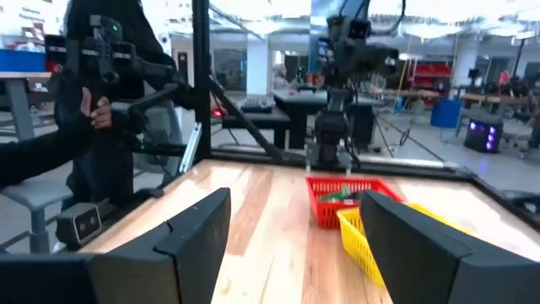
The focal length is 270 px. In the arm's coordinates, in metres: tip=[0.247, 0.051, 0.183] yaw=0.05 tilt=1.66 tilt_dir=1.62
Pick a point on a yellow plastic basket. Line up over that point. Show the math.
Yellow plastic basket: pixel (353, 235)
Spot straight below the gripper: below the image
Gap right in the image: about 0.113 m
Gap up in the image: about 0.237 m
Image right, in the arm's axes = (cos(yaw), sin(yaw)) = (cos(0.05), sin(0.05)) = (0.999, 0.050)
Image up, in the arm's axes = (-sin(yaw), cos(yaw)) = (-0.050, 0.999)
Move = gap right * image right + gap up * image up = 0.113 * (0.999, 0.050) + 0.237 * (-0.050, 0.999) = (0.101, 0.242) m
New position = tip + move = (0.247, 0.051) + (0.101, 0.242) = (0.348, 0.293) m
Length of the move = sqrt(0.101^2 + 0.242^2) = 0.262 m
Lined up before moving (within 0.02 m)? 0.262 >= 0.02, so no
